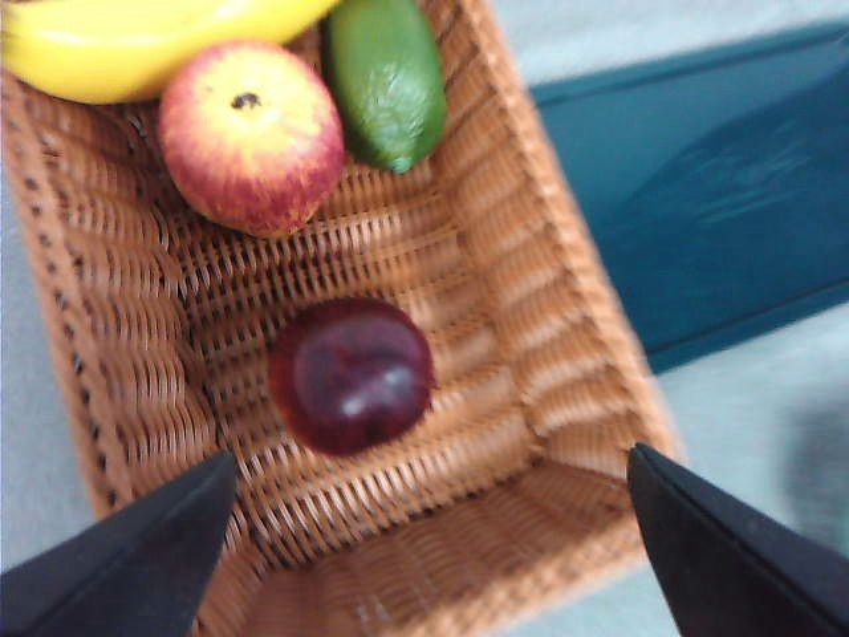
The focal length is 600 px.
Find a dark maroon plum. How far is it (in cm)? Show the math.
Position in the image: (350, 374)
Edges: (273, 402), (428, 344)
Apparent span = sqrt((428 - 273)^2 + (402 - 344)^2) = 165 px
Real span ≈ 6.1 cm
Distance = focal length * real span / apparent span = 600 * 6.1 / 165 = 22.2 cm
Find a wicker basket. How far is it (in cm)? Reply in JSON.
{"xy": [544, 398], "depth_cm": 26.4}
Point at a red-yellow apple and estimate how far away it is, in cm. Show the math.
Position in the image: (252, 134)
Edges: (172, 179), (332, 98)
Apparent span = sqrt((332 - 172)^2 + (179 - 98)^2) = 179 px
Real span ≈ 6.7 cm
Distance = focal length * real span / apparent span = 600 * 6.7 / 179 = 22.5 cm
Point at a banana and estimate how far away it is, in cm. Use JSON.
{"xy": [134, 40], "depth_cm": 22.4}
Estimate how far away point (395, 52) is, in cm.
24.6
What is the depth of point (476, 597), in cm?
20.1
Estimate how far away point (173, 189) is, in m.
0.271
